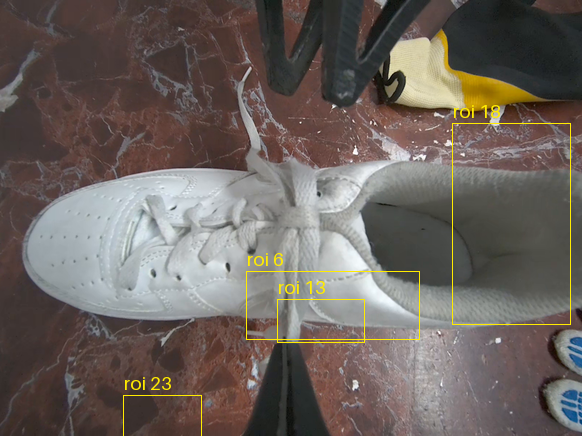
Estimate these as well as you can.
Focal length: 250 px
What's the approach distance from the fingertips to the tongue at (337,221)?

16 millimetres

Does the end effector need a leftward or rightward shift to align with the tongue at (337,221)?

right

